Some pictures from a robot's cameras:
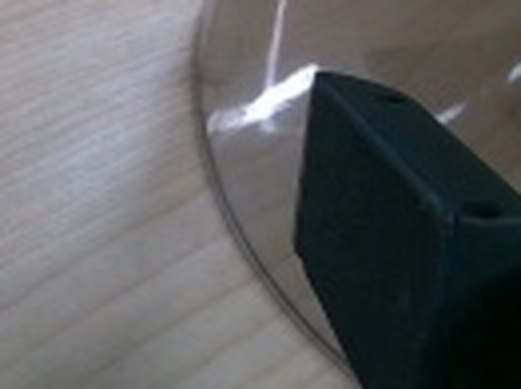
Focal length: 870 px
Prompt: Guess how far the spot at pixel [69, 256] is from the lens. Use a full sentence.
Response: From where the picture was taken, the spot at pixel [69, 256] is about 15.1 cm away.

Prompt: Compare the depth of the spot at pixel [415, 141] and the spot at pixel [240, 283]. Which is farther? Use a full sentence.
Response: In terms of distance to the camera, between the spot at pixel [415, 141] and the spot at pixel [240, 283] the larger belongs to the spot at pixel [240, 283].

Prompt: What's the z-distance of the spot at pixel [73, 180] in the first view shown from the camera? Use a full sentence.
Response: From the lens, the spot at pixel [73, 180] in the first view shown is about 15.7 cm away.

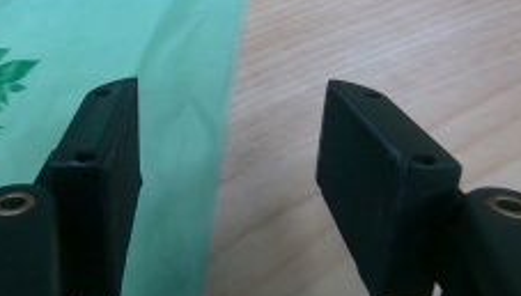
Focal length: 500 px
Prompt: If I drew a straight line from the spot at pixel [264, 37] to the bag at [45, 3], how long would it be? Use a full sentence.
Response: distance from the spot at pixel [264, 37] to the bag at [45, 3] is roughly 6.6 cm

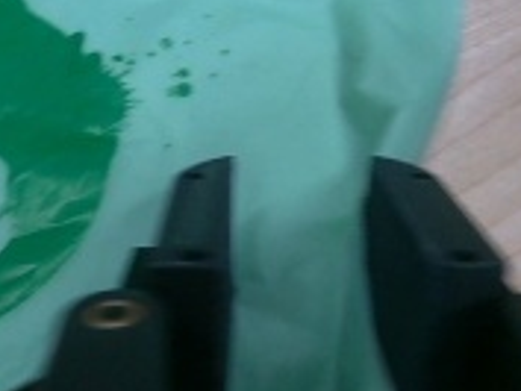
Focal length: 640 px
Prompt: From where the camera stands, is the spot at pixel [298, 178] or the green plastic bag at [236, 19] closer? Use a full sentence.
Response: Between the spot at pixel [298, 178] and the green plastic bag at [236, 19], the one more in the foreground is the spot at pixel [298, 178].

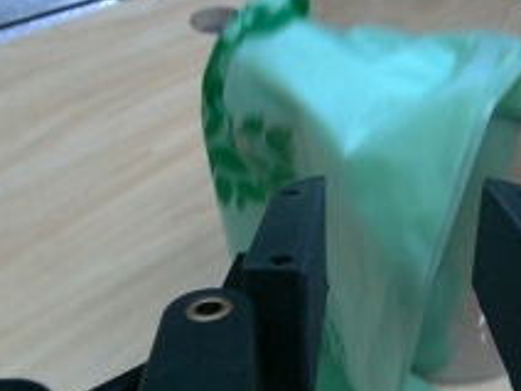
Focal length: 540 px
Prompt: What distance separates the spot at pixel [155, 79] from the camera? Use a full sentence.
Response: In this image, the depth of the spot at pixel [155, 79] is roughly 41.6 cm.

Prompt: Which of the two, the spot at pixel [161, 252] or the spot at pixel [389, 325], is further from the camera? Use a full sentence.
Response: Of the pair the spot at pixel [161, 252] and the spot at pixel [389, 325], the one farther out is the spot at pixel [161, 252].

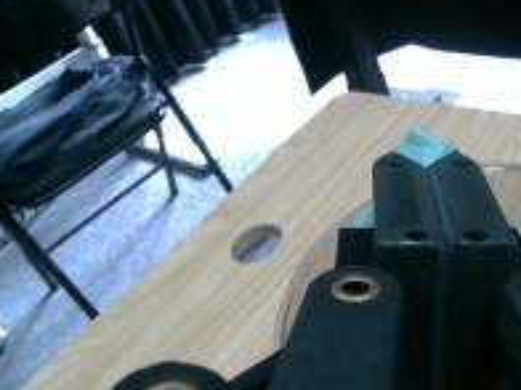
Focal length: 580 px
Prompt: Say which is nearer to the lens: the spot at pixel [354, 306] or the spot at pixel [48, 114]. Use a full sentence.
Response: Looking at the spot at pixel [354, 306] and the spot at pixel [48, 114], what sits nearer the lens is the spot at pixel [354, 306].

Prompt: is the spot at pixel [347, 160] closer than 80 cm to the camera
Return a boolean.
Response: True

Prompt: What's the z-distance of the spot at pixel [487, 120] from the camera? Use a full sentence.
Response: The estimated depth of the spot at pixel [487, 120] from the camera is 55.8 cm.

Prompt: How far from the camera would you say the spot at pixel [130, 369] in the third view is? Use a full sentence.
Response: The z-distance from the camera to the spot at pixel [130, 369] in the third view is 6.2 cm.

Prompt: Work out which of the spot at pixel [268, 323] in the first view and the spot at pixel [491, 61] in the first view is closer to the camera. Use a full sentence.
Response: When the spot at pixel [268, 323] in the first view and the spot at pixel [491, 61] in the first view are compared by distance to the camera, the closer is the spot at pixel [268, 323] in the first view.

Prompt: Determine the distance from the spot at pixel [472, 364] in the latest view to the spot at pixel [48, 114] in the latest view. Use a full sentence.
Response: distance from the spot at pixel [472, 364] in the latest view to the spot at pixel [48, 114] in the latest view is roughly 124.9 cm

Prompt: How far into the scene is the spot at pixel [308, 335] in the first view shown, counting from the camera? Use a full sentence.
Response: The spot at pixel [308, 335] in the first view shown lies at roughly 15.8 cm from the camera.

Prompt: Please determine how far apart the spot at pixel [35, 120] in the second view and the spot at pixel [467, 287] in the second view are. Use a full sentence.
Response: A straight line from the spot at pixel [35, 120] in the second view to the spot at pixel [467, 287] in the second view would be 10.5 cm long.

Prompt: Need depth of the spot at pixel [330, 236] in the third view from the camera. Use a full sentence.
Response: The camera's distance to the spot at pixel [330, 236] in the third view comes out to 9.8 cm.

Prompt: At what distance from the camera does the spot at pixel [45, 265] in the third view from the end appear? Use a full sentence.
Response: The spot at pixel [45, 265] in the third view from the end has a depth from the camera of 10.4 cm.

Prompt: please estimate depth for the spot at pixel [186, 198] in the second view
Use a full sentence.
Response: The spot at pixel [186, 198] in the second view has a depth from the camera of 12.3 cm.

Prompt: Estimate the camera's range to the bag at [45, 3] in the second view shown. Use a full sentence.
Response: The distance between the lens and the bag at [45, 3] in the second view shown is 13.9 cm.

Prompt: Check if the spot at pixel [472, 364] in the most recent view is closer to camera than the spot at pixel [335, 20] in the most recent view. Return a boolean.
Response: True

